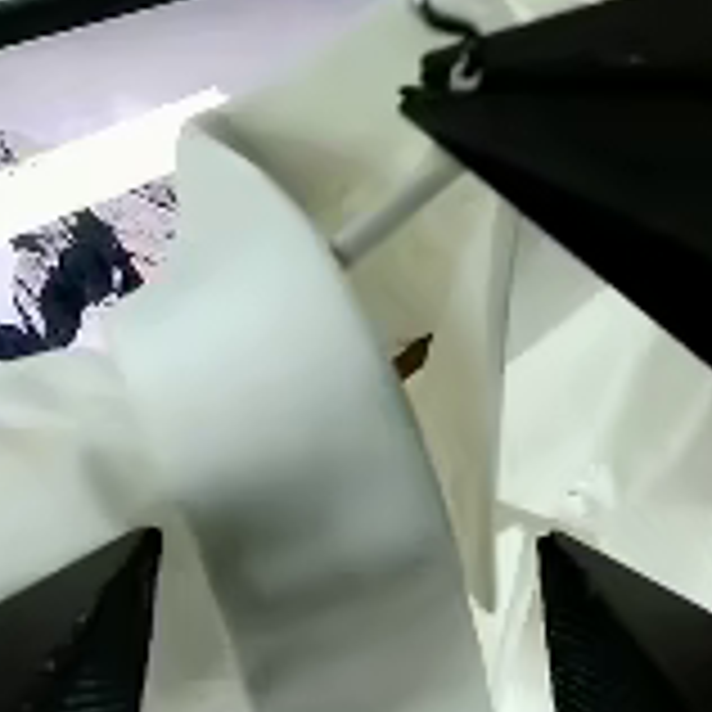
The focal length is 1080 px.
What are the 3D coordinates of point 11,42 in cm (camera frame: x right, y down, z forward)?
(-28.5, -26.0, 89.2)

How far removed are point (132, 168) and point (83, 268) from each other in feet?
0.347

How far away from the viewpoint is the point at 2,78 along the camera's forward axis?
86.3 centimetres

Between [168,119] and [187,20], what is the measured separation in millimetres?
131

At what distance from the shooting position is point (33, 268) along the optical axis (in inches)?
29.73

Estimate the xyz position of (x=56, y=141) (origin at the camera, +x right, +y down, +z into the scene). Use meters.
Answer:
(-0.231, -0.165, 0.830)

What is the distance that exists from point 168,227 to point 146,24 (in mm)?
240

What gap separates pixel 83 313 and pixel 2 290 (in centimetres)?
5.8

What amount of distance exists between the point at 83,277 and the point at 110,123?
16.0cm

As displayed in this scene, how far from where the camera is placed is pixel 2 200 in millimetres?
787

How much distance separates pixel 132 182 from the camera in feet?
2.682

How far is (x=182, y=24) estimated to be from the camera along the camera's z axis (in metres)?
0.941

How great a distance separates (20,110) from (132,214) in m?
0.141

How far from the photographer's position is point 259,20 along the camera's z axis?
0.962 metres

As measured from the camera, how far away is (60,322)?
28.81 inches

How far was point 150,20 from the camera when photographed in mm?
939

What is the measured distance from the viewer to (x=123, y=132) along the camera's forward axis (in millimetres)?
848

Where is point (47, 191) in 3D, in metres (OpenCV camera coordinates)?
(-0.229, -0.122, 0.798)
